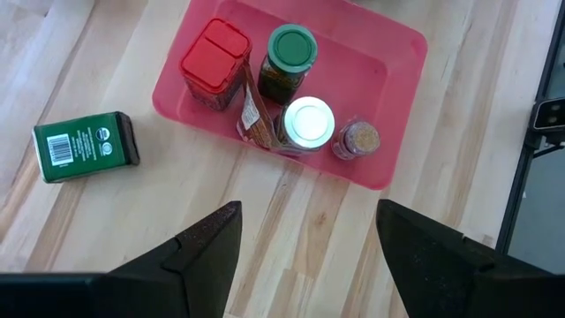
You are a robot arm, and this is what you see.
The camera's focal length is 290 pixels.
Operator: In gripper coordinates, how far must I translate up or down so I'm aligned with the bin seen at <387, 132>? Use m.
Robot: 0.028 m down
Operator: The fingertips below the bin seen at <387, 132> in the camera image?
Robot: yes
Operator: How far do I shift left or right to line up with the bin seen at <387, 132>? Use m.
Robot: 0.112 m right
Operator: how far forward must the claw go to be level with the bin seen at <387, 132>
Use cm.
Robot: 23.5 cm
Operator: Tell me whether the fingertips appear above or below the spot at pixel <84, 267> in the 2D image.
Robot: above
